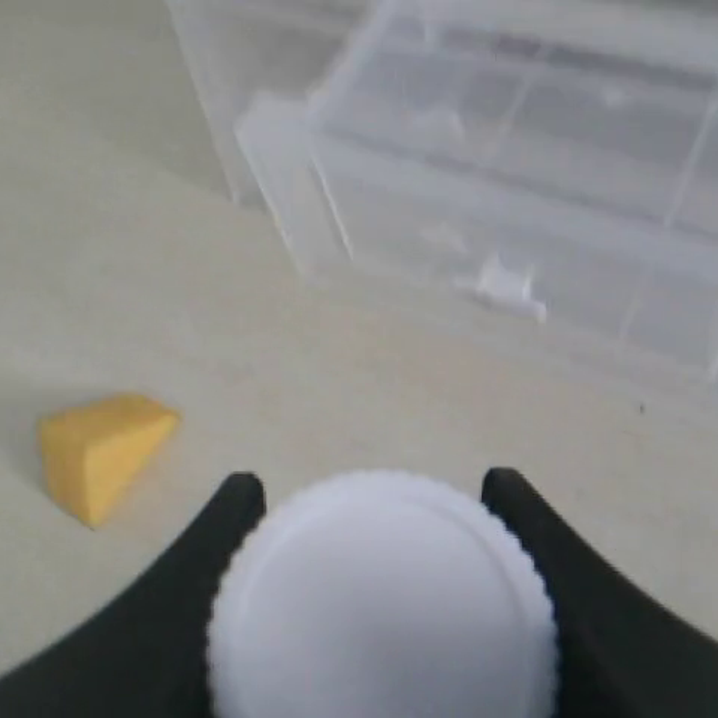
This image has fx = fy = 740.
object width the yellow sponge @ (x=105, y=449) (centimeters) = 5.3
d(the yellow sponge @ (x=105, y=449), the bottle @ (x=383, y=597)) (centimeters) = 32.2
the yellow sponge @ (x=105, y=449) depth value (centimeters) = 36.9
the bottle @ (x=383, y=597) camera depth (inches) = 3.1
